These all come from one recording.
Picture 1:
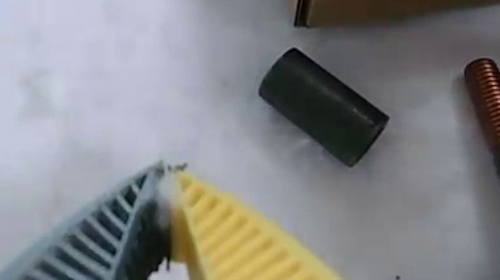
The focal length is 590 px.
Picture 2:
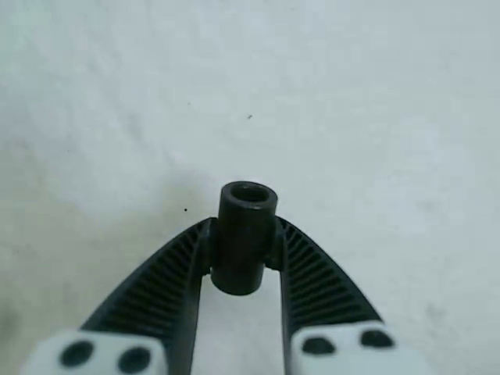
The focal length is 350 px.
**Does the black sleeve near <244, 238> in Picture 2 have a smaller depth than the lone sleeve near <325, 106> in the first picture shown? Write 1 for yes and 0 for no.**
1

